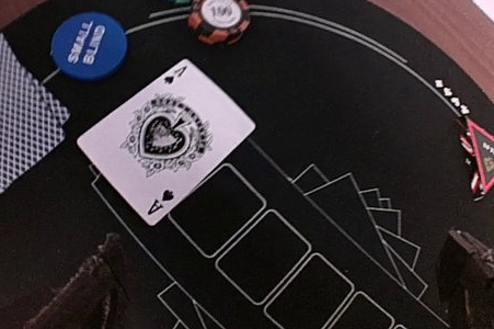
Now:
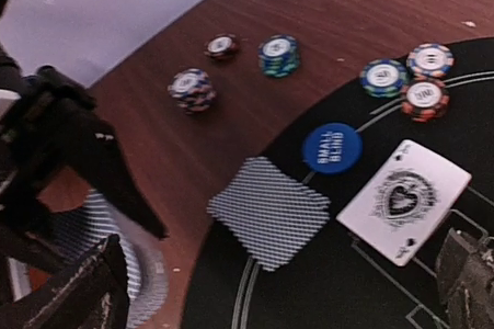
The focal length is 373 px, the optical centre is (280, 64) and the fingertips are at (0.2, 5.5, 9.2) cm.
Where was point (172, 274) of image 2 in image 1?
out of view
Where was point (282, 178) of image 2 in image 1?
[17, 69]
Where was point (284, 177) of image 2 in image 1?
[20, 68]
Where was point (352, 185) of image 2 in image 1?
[103, 101]
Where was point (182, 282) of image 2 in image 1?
out of view
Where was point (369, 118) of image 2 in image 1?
[145, 21]
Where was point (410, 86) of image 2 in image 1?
out of view
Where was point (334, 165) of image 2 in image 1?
[86, 67]
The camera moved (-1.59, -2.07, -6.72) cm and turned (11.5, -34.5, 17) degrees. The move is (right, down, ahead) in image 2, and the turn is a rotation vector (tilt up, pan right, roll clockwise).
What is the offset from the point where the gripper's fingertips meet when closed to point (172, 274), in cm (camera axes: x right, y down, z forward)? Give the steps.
In image 1: out of view, so can't triangulate
Depth by eye ≈ 26.1 cm
Right of the camera ≈ -8.8 cm
Down from the camera ≈ 17.1 cm
From the fingertips = (right, down, depth) − fingertips = (-8.8, 17.1, 26.1) − (0.2, 5.5, 9.2) = (-9.0, 11.6, 16.9) cm
Between the fingers? no
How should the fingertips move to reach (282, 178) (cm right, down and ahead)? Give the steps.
In image 1: (17, 69)
Lens distortion: too large to triangulate
Depth by eye ≈ 29.0 cm
Right of the camera ≈ 0.1 cm
Down from the camera ≈ 9.2 cm
From the fingertips = (right, down, depth) − fingertips = (0.1, 9.2, 29.0) − (0.2, 5.5, 9.2) = (-0.1, 3.7, 19.8) cm
Between the fingers? no
